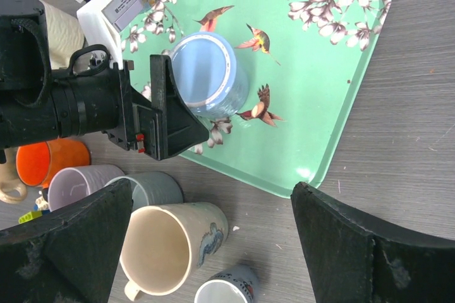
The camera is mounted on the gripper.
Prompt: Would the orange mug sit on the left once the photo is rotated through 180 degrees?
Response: no

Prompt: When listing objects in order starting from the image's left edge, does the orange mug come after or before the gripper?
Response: before

